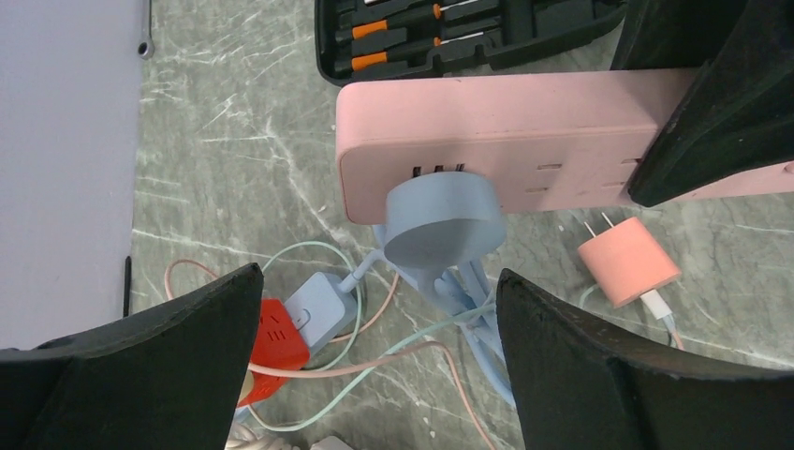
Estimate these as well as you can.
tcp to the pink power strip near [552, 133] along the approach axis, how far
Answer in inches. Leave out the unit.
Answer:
0.4
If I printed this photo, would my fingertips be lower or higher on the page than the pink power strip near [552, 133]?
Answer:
lower
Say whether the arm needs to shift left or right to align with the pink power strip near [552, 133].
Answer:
right
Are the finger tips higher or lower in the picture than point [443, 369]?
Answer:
higher
